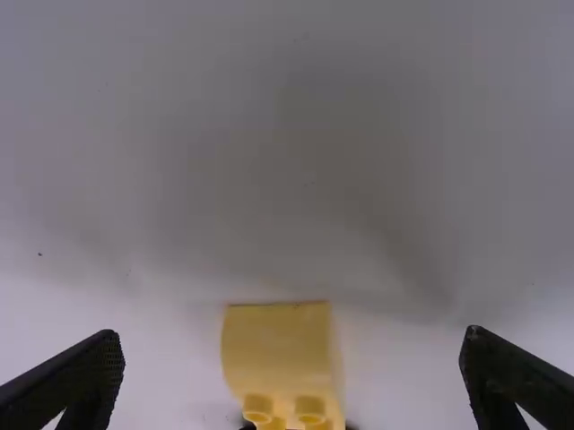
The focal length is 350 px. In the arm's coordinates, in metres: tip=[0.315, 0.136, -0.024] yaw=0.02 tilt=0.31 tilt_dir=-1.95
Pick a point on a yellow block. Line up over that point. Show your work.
Yellow block: pixel (280, 349)
Where the gripper would land: (292, 331)
Gap right in the image ≈ -0.003 m
Gap up in the image ≈ -0.005 m
Image right, in the arm's axes = (cos(yaw), sin(yaw)) = (cos(0.02), sin(0.02)) = (1.000, 0.020)
Image up, in the arm's axes = (-sin(yaw), cos(yaw)) = (-0.020, 1.000)
Move = gap right × image right + gap up × image up = -0.003 × (1.000, 0.020) + (-0.005) × (-0.020, 1.000) = (-0.003, -0.005) m
New position = tip + move = (0.315, 0.136) + (-0.003, -0.005) = (0.312, 0.131) m
Length of the move = √((-0.003)² + (-0.005)²) = 0.006 m
Lined up already (within 0.02 m)? 0.006 < 0.02, so yes
